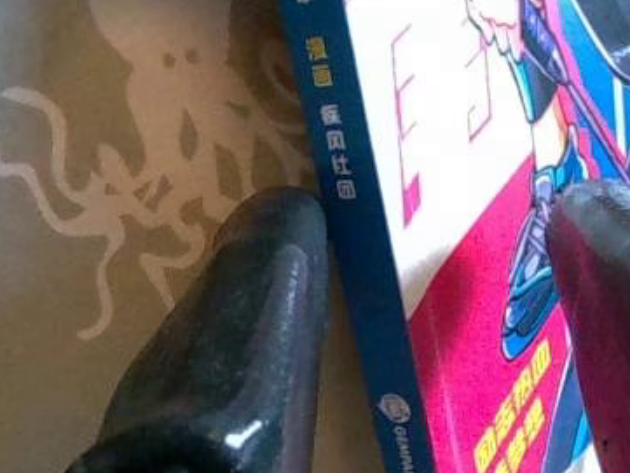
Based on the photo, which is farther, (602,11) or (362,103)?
(602,11)

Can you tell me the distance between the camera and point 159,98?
0.319 feet

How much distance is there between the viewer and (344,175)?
0.096m

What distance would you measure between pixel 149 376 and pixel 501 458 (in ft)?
0.258

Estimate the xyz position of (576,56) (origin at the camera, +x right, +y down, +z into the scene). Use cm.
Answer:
(4.8, -3.3, 12.6)

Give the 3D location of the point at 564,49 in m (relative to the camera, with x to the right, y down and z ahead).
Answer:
(0.044, -0.033, 0.123)

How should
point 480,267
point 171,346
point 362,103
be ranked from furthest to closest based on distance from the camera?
point 480,267
point 362,103
point 171,346

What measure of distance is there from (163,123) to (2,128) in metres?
0.020

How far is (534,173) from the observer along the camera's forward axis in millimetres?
121

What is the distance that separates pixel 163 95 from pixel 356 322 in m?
0.042

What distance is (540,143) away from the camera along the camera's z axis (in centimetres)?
12.1

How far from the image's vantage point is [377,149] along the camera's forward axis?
0.304ft

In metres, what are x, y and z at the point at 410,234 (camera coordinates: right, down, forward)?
(0.014, 0.000, 0.099)

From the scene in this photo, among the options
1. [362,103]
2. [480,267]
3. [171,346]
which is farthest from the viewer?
[480,267]

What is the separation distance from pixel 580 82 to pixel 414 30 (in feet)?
0.156

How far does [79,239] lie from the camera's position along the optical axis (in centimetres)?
9.6

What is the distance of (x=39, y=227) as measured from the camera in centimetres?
9.4

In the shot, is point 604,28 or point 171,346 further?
point 604,28

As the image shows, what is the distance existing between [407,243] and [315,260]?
0.051ft

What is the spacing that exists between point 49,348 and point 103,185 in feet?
0.077

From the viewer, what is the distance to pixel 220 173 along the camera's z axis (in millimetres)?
103

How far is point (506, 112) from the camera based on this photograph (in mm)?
114
